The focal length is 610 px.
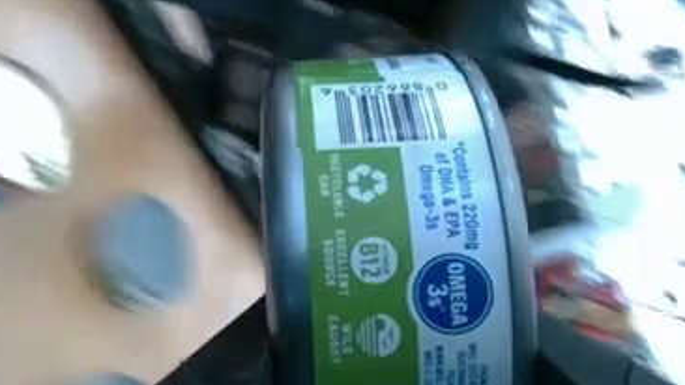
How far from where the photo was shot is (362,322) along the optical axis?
0.077 m

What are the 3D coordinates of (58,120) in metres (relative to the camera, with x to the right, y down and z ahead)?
(-0.183, -0.046, 0.385)

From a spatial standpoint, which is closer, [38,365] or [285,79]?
[285,79]

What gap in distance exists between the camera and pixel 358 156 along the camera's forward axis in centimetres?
8.5

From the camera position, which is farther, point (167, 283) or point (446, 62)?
point (167, 283)

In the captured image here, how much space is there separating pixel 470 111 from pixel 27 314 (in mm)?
355

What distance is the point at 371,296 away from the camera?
0.254ft

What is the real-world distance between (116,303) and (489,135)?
411mm

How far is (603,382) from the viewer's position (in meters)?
0.069

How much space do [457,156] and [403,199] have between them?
0.033ft

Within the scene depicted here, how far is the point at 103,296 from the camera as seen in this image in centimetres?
43.1

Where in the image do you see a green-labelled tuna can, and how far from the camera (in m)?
(397,283), 0.078 m

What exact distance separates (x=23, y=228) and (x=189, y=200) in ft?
0.737

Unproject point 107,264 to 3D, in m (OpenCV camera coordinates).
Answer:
(-0.169, 0.052, 0.428)

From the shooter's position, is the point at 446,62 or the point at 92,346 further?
the point at 92,346

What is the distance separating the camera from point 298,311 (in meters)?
0.077

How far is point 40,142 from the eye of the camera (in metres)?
0.362

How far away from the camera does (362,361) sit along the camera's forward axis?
0.252 ft
